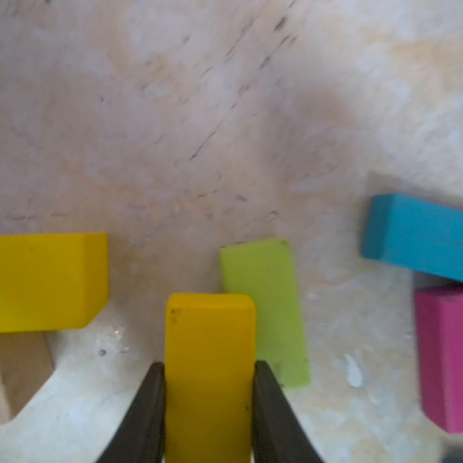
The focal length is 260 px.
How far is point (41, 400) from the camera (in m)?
0.114
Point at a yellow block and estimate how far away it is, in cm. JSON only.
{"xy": [209, 323], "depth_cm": 8.1}
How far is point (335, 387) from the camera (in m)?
0.128
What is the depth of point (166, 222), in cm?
11.8
